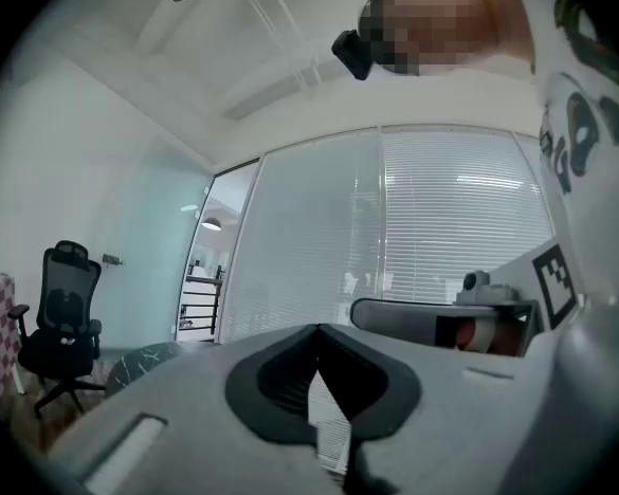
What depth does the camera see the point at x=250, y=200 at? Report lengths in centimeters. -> 141 cm
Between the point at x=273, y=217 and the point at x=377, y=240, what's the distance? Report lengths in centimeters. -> 78 cm
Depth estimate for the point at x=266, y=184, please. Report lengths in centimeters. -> 138 cm
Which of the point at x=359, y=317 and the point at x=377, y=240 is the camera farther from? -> The point at x=377, y=240
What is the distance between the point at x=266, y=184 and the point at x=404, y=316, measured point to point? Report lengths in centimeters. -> 151 cm
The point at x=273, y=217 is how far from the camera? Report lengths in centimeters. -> 121 cm
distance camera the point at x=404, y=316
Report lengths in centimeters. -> 9 cm
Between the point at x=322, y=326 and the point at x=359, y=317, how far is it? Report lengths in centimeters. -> 3 cm
